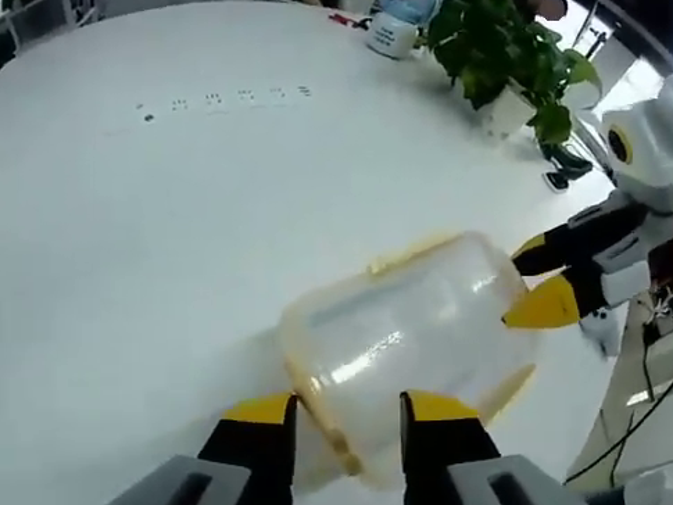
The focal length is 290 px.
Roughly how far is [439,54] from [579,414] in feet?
2.284

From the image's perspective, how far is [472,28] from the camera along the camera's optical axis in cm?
36.5

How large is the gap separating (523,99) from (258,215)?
1.630ft

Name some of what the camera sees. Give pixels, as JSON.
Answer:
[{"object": "clear plastic container", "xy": [401, 337]}]

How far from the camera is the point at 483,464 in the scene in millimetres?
56

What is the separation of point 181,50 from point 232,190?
343 mm

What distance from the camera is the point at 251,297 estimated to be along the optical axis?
202mm

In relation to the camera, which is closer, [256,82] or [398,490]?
[398,490]

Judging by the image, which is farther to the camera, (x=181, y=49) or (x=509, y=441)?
(x=181, y=49)

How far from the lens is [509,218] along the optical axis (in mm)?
362

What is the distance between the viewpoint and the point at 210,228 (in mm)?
218

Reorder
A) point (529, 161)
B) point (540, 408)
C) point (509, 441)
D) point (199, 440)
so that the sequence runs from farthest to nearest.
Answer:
1. point (529, 161)
2. point (540, 408)
3. point (509, 441)
4. point (199, 440)

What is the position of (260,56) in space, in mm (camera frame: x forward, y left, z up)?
(390, 131, 317)

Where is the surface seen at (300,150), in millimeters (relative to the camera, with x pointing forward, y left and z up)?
(294, 39, 106)

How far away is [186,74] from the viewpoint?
316 mm

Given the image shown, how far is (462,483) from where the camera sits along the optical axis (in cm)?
4.9

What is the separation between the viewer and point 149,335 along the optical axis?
0.537 ft

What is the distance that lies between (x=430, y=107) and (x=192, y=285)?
18.81 inches
